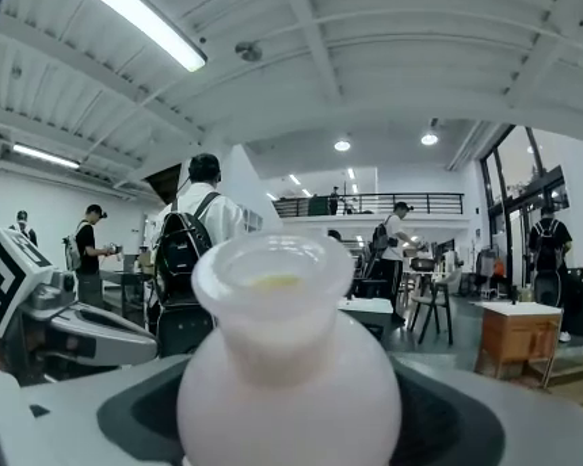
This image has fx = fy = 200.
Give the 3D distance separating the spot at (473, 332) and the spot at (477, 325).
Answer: ~42.2 cm
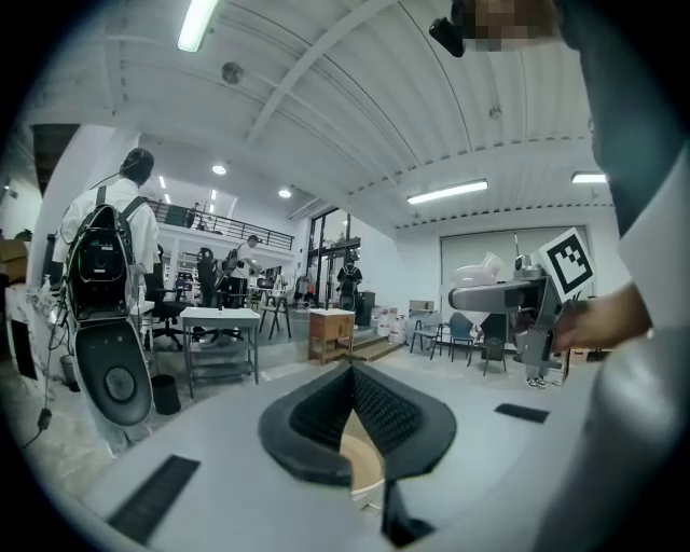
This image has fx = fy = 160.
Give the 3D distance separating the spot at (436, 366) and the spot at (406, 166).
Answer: ~299.6 cm
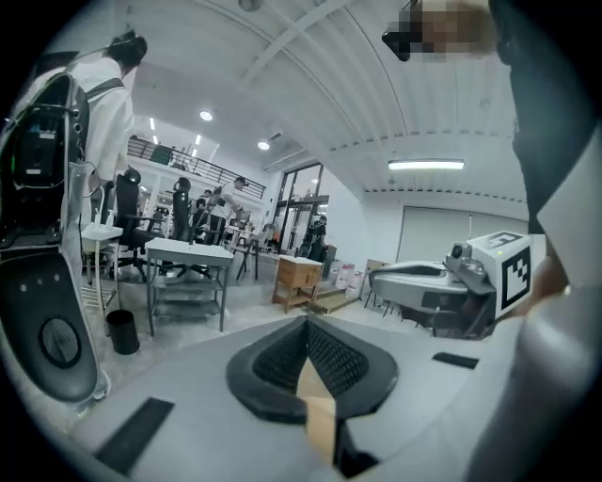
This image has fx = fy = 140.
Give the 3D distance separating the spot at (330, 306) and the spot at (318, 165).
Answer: ~529.9 cm
